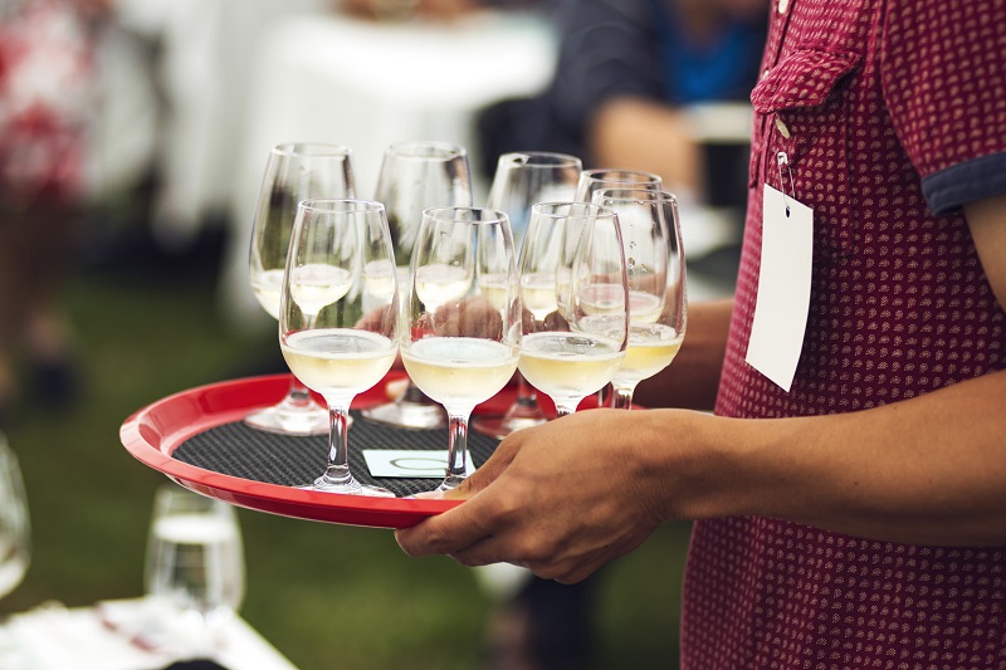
Query: Quick one: is the white wine glass at pixel (340, 316) under 80 mm wide?
Result: Yep.
Query: What's the biggest dimension of the white wine glass at pixel (340, 316)?
Result: 155 mm.
Query: Estimate the physical length of the white name tag at pixel (781, 289) from the picture.
Result: 96 mm.
Query: Along the viewing direction, how far away is the white name tag at pixel (781, 289)?
Result: 1093 mm.
Query: what is distance of the white card on tray at pixel (410, 463) to the camera
Result: 1180 mm.
